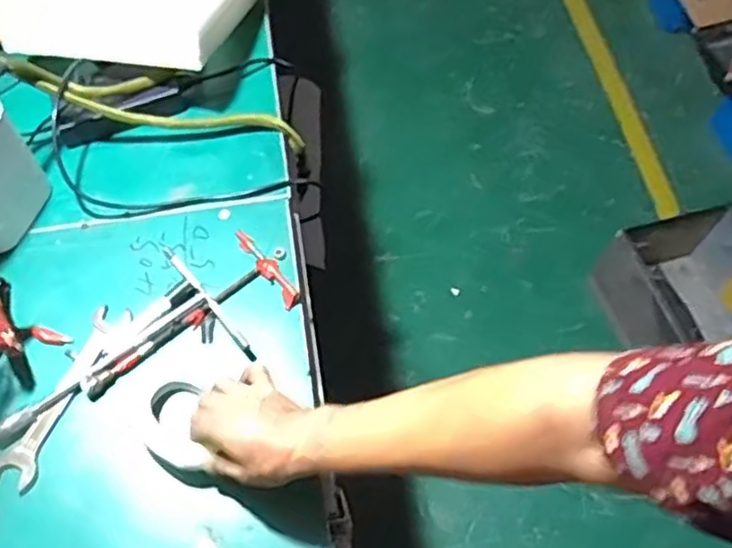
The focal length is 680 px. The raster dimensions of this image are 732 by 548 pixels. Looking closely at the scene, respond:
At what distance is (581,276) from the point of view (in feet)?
5.745

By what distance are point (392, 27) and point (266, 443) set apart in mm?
1844

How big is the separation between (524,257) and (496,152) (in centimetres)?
32.1

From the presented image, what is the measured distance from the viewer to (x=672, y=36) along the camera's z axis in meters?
2.035

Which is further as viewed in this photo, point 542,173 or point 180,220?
point 542,173

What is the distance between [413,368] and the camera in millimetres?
1570

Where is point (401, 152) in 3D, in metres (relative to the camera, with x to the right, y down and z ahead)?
(0.084, -0.320, 1.883)

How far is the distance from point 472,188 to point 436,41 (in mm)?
583

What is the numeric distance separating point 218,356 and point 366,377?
75.9cm

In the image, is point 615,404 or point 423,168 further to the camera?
point 423,168

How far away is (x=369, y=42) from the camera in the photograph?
214.1 cm

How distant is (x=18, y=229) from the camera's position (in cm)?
81.2

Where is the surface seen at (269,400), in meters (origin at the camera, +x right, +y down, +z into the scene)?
(-0.090, 0.118, 0.619)

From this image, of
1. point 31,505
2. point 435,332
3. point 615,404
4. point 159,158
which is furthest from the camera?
point 435,332

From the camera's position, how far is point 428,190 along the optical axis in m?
1.820

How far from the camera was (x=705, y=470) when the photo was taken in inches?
13.02

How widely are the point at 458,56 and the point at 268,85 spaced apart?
1275 mm

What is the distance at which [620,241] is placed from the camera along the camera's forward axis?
154.5cm

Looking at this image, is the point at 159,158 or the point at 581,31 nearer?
the point at 159,158

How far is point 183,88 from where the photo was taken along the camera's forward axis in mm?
886

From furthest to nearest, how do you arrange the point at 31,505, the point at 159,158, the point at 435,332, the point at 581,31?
the point at 581,31 → the point at 435,332 → the point at 159,158 → the point at 31,505

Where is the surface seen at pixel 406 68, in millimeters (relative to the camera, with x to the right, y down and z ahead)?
(106, -598, 2083)

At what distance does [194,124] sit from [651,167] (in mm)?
1438
